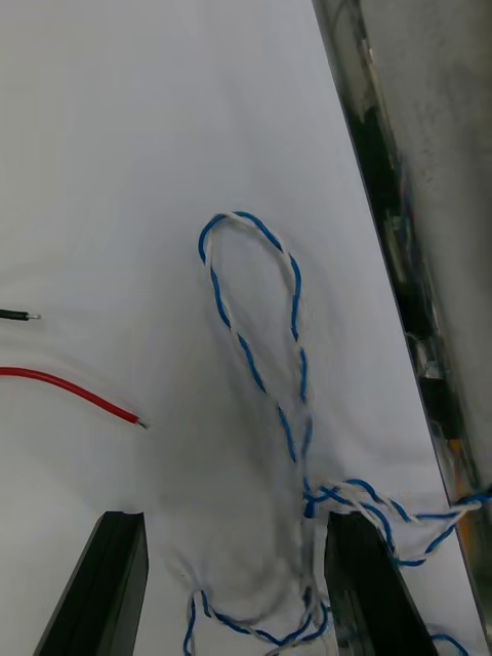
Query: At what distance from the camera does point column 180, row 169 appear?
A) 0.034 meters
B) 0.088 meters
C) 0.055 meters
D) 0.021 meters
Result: B
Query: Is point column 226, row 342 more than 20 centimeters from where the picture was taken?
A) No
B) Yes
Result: A
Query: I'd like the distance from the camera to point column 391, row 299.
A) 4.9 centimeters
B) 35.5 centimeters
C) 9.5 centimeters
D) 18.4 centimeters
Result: C
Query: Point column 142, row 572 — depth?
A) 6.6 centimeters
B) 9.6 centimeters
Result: B
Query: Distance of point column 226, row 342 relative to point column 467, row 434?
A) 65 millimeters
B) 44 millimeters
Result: A
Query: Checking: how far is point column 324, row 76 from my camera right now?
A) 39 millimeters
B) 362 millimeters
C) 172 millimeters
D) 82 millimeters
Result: D
